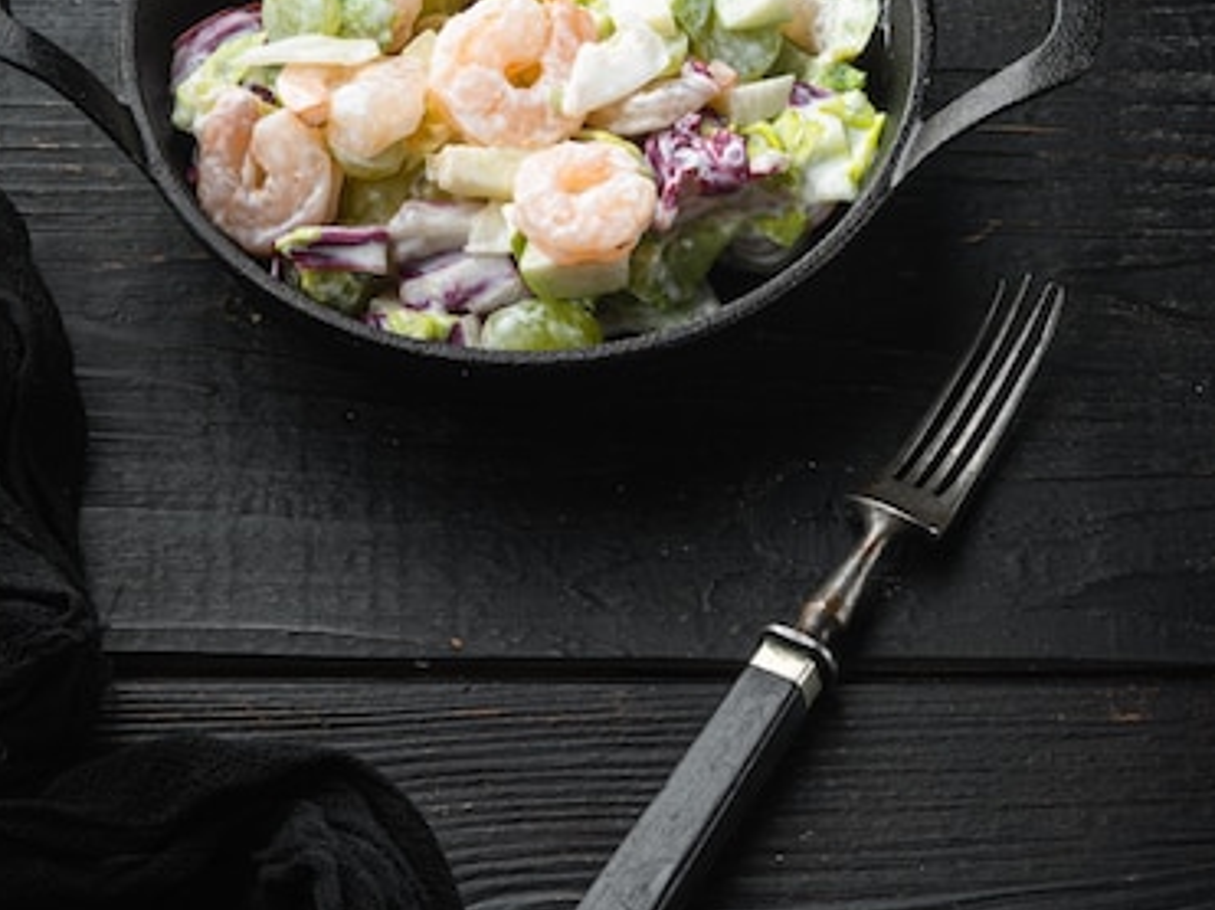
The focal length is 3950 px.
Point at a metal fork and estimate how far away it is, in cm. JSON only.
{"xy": [771, 702], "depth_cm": 78.5}
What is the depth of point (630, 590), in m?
0.813
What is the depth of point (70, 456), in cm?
82.5
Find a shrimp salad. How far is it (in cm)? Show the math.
Location: (532, 80)
Endpoints: (178, 112), (866, 47)
Size in pixels = √((866 - 178)² + (112 - 47)²) = 691 px
Physical size ≈ 14.4 cm
Depth = focal length · physical size / size in pixels = 3950 · 14.4 / 691 = 82.3 cm
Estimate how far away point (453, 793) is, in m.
0.791
